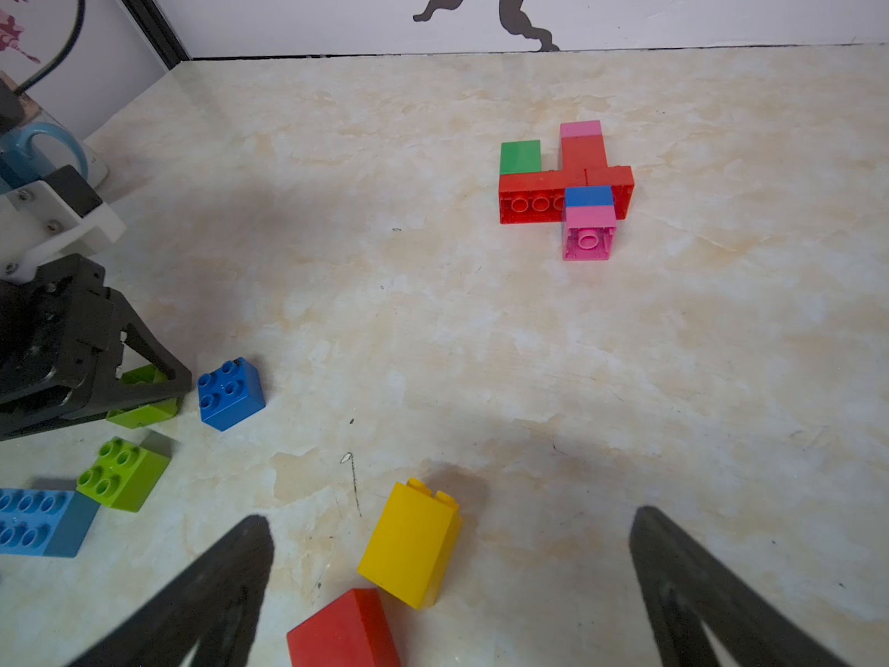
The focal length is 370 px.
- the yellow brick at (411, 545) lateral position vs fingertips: left: 19 mm
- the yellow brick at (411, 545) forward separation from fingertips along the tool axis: 46 mm
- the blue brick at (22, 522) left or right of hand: left
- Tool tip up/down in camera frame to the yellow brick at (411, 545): down
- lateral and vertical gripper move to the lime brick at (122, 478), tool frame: left: 198 mm, down: 91 mm
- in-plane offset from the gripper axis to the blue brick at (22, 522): left: 254 mm, down: 110 mm
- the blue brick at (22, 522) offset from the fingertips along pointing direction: 83 mm
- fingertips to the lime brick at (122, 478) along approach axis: 96 mm
